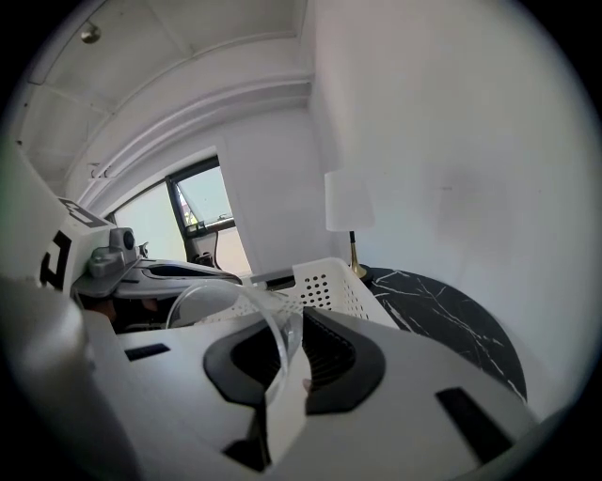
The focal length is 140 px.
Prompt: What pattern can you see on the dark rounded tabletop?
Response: The dark tabletop has white, marble-like veins running across it.

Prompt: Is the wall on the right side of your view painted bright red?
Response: No, it's white or pale grey.

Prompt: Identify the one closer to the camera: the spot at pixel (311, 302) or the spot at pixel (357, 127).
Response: spot at pixel (311, 302)

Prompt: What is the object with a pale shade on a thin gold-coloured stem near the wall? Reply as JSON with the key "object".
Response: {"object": "table lamp"}

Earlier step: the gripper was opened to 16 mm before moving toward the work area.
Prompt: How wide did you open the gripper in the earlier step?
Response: I opened the gripper to 16 mm.

